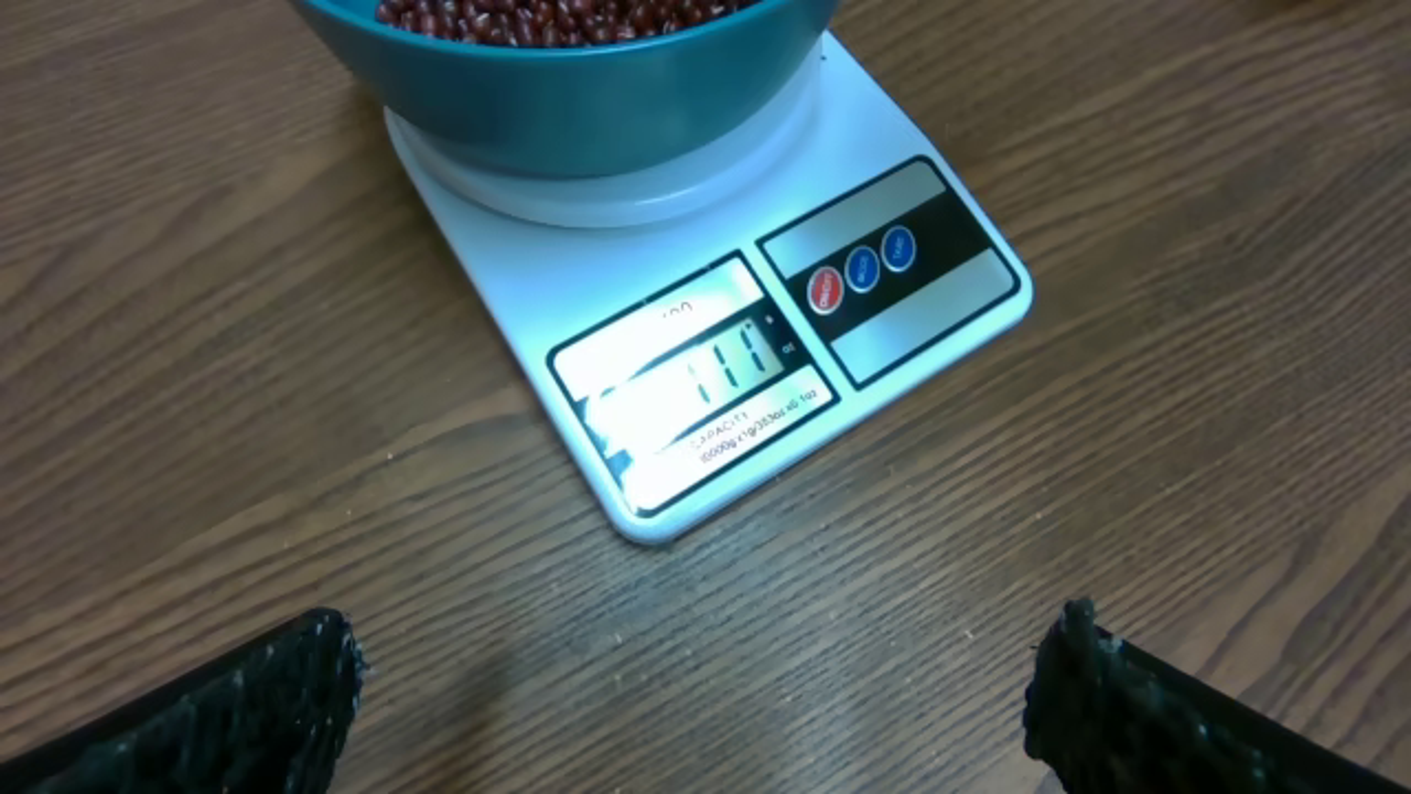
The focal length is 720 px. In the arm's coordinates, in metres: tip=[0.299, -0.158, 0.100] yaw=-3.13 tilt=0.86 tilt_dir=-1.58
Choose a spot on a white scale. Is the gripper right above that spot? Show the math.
White scale: pixel (737, 290)
Where the gripper would land: (692, 679)
Error right in the picture ≈ 0.011 m
Error up in the picture ≈ 0.109 m
Picture right, in the arm's axes = (cos(yaw), sin(yaw)) = (cos(-3.13), sin(-3.13)) = (-1.000, -0.012)
Picture up, in the arm's axes = (-sin(yaw), cos(yaw)) = (0.012, -1.000)
Move = error right · picture right + error up · picture up = 0.011 · (-1.000, -0.012) + 0.109 · (0.012, -1.000) = (-0.010, -0.109) m
Goal = tip + move = (0.299, -0.158) + (-0.010, -0.109) = (0.289, -0.267) m
Length of the move = √((-0.010)² + (-0.109)²) = 0.109 m
Lined up (within 0.02 m)? 0.109 ≥ 0.02, so no
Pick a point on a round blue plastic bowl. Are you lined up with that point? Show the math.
Round blue plastic bowl: pixel (589, 111)
Where the gripper would land: (692, 679)
Error right in the picture ≈ -0.026 m
Error up in the picture ≈ 0.115 m
Picture right, in the arm's axes = (cos(yaw), sin(yaw)) = (cos(-3.13), sin(-3.13)) = (-1.000, -0.012)
Picture up, in the arm's axes = (-sin(yaw), cos(yaw)) = (0.012, -1.000)
Move = error right · picture right + error up · picture up = -0.026 · (-1.000, -0.012) + 0.115 · (0.012, -1.000) = (0.027, -0.115) m
Goal = tip + move = (0.299, -0.158) + (0.027, -0.115) = (0.326, -0.273) m
Length of the move = √(0.027² + (-0.115)²) = 0.118 m
Lined up (within 0.02 m)? 0.118 ≥ 0.02, so no
